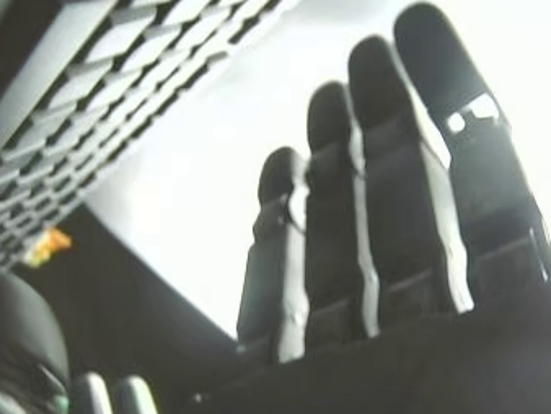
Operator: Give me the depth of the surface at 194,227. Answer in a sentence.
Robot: The z-distance from the camera to the surface at 194,227 is 547 mm.
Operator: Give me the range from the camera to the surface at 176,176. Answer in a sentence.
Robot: The surface at 176,176 lies at roughly 528 mm from the camera.
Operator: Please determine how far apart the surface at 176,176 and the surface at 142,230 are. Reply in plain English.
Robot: Straight-line distance, the surface at 176,176 to the surface at 142,230: 77 mm.
